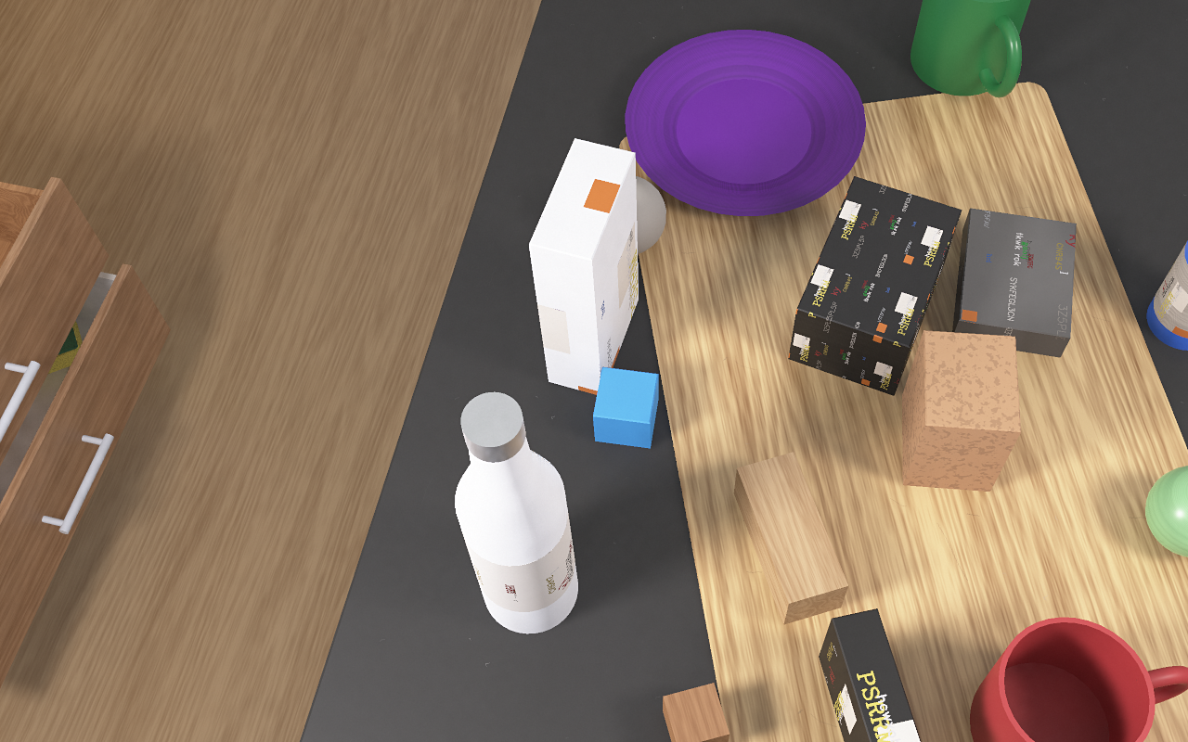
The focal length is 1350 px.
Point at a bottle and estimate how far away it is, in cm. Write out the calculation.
Pixel: (514, 519)
Opposite edges: (459, 521), (566, 503)
Span in the image = sqrt((566 - 459)^2 + (521 - 503)^2) = 109 px
Actual span: about 5.8 cm
Distance from the camera = focal length * actual span / span in the image = 1350 * 5.8 / 109 = 71.8 cm
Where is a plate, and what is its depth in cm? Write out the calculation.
Pixel: (745, 122)
Opposite edges: (626, 122), (865, 122)
Span in the image = 865 - 626 = 239 px
Actual span: about 17.8 cm
Distance from the camera = focal length * actual span / span in the image = 1350 * 17.8 / 239 = 100.5 cm
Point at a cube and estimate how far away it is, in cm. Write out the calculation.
Pixel: (626, 407)
Opposite edges: (620, 443), (630, 370)
Span in the image = sqrt((630 - 620)^2 + (443 - 370)^2) = 74 px
Actual span: about 4.9 cm
Distance from the camera = focal length * actual span / span in the image = 1350 * 4.9 / 74 = 89.4 cm
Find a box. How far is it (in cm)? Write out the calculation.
Pixel: (872, 285)
Opposite edges: (837, 375), (905, 192)
Span in the image = sqrt((905 - 837)^2 + (375 - 192)^2) = 195 px
Actual span: about 13.1 cm
Distance from the camera = focal length * actual span / span in the image = 1350 * 13.1 / 195 = 90.7 cm
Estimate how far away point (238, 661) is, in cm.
173.7
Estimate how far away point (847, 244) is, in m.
0.888
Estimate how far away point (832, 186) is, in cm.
97.2
